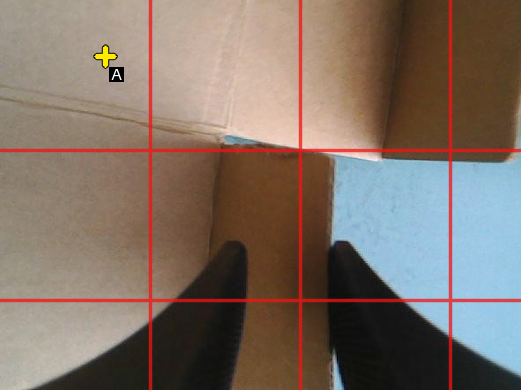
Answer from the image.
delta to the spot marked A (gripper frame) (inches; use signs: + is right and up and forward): -3, 2, 2
